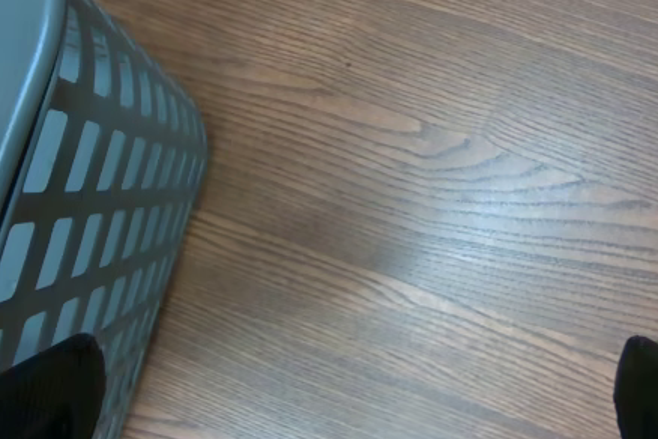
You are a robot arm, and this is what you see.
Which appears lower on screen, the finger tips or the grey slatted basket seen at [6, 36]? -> the finger tips
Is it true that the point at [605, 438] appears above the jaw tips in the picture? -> no
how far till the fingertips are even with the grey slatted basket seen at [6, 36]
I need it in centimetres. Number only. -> 6.4
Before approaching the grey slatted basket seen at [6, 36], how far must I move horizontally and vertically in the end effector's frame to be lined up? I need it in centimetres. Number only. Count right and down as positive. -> (-9.3, -5.2)
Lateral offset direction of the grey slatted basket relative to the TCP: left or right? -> left
